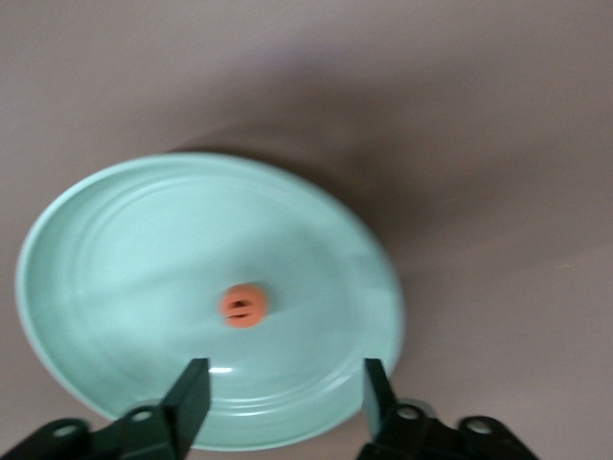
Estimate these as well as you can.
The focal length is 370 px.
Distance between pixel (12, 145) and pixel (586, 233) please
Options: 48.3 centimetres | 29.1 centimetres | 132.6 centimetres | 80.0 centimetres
29.1 centimetres
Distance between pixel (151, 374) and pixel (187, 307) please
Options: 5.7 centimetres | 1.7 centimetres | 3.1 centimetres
5.7 centimetres
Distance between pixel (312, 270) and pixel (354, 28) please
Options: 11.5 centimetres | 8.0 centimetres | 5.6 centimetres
11.5 centimetres
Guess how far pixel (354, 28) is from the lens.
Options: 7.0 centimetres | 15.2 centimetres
15.2 centimetres
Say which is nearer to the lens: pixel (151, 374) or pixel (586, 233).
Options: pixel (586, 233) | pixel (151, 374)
pixel (586, 233)
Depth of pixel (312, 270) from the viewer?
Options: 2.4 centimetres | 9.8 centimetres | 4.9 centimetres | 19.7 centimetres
19.7 centimetres
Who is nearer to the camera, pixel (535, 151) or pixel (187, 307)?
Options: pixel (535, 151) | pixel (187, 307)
pixel (535, 151)
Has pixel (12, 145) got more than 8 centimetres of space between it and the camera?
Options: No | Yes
Yes
